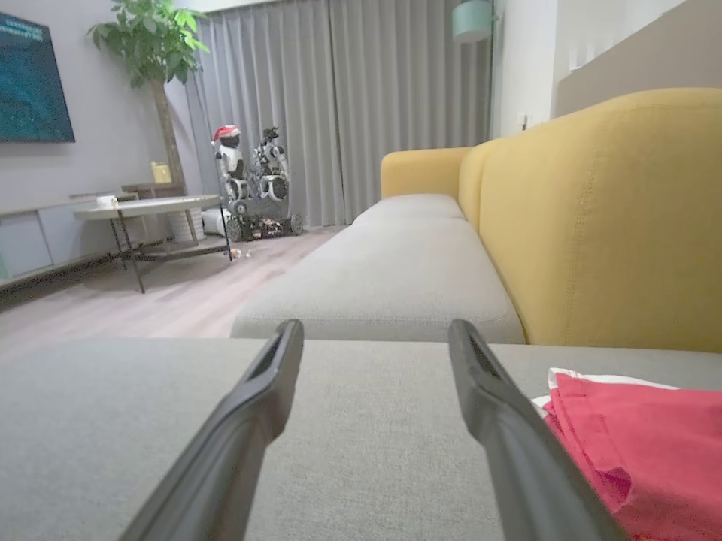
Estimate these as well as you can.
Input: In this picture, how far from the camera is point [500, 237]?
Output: 1.02 meters
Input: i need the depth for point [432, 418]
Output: 0.31 meters
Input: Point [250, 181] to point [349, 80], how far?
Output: 1.32 meters
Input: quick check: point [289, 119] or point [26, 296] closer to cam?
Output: point [26, 296]
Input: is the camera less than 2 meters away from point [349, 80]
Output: no
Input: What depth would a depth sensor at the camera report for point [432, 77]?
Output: 3.42 meters
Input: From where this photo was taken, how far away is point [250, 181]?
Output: 3.71 meters
